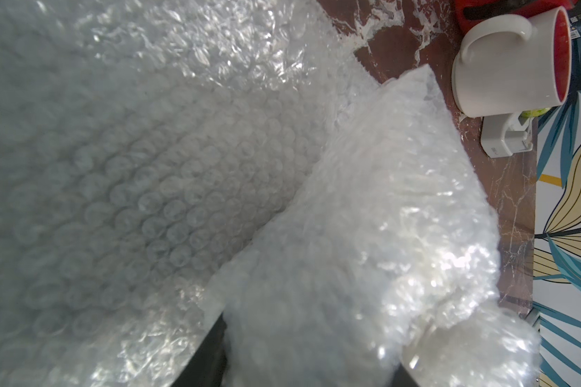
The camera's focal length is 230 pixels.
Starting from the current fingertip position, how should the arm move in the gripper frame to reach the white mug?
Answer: right 21.4 cm, up 7.6 cm and forward 18.4 cm
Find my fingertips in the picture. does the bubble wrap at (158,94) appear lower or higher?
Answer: higher
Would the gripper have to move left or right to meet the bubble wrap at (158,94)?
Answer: left
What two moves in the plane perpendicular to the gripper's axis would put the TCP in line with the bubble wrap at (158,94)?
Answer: left 6.1 cm and up 7.1 cm
